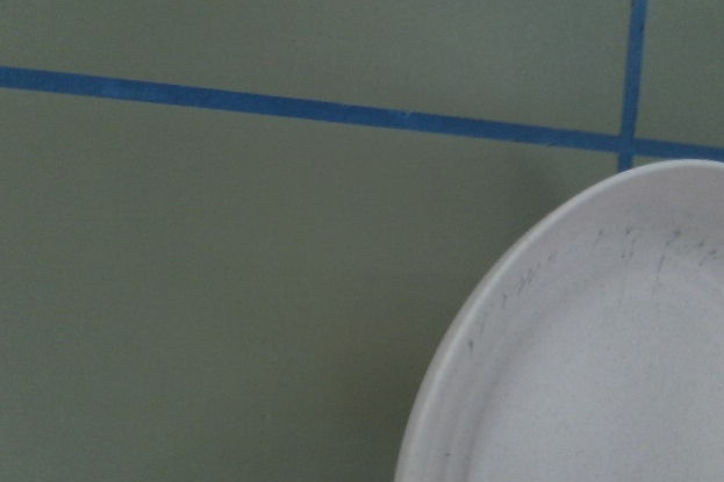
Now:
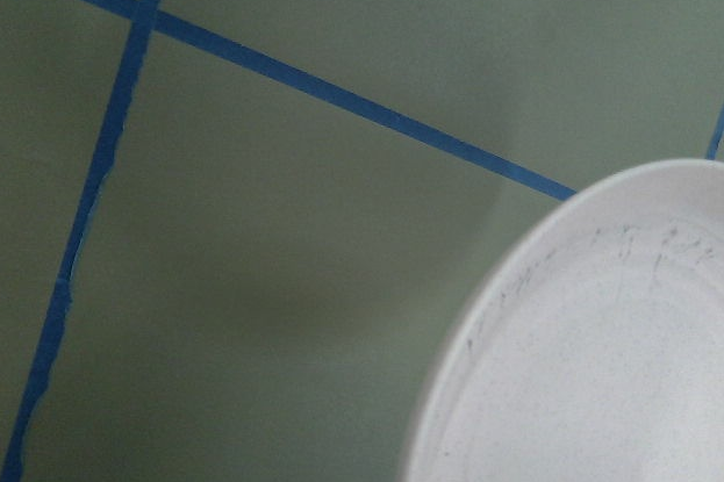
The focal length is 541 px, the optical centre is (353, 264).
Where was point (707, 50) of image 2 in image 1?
out of view
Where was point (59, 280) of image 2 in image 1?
hidden
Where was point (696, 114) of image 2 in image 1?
out of view
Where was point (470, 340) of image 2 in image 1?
moved
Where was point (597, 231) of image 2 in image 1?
moved
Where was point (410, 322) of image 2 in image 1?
out of view
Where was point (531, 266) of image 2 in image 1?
moved
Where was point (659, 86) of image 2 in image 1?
out of view
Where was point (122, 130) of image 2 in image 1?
hidden
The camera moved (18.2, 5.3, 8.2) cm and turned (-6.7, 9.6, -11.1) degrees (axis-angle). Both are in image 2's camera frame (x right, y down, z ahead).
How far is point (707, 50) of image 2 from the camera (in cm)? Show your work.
Match in image 1: out of view, so can't triangulate
Depth: about 38.3 cm
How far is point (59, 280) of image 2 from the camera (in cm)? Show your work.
Match in image 1: hidden, so can't triangulate
Depth: about 26.6 cm
